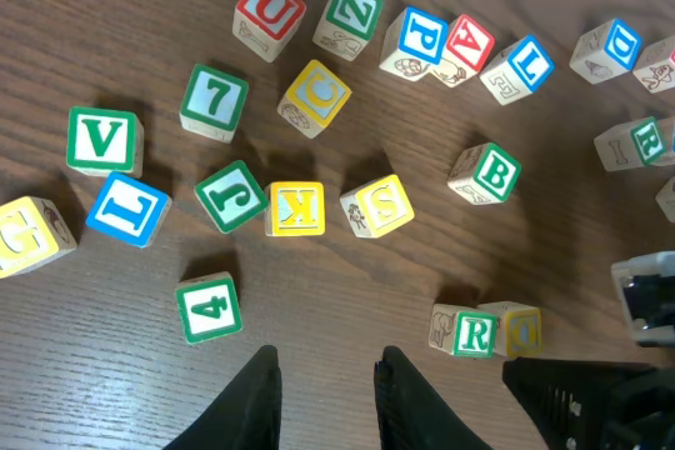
Operator: Is the pixel column number of the blue-lettered cube seen at [610, 45] lower than that of the image's centre column?
Robot: No.
Operator: A vertical line sweeps across the photo from left to right. Which does it reach last, the yellow cube seen at [376, 205] or the block seen at [20, 236]?
Robot: The yellow cube.
Operator: Suppose the image is cut down the middle and the two halves trade places. Would the blue-lettered cube seen at [610, 45] then sit in the left-hand half?
Robot: Yes.
Operator: Subtracting the camera distance of the block seen at [20, 236] from that of the blue-lettered cube seen at [610, 45], is the result negative or positive?
Robot: Positive.
Operator: Would a line sliding down from the top of the photo reach the block seen at [20, 236] before the blue-lettered cube seen at [610, 45]?
Robot: No.
Operator: Scanning the photo from its right edge to its left, does the centre come before or after the block seen at [20, 236]?
Robot: Before.
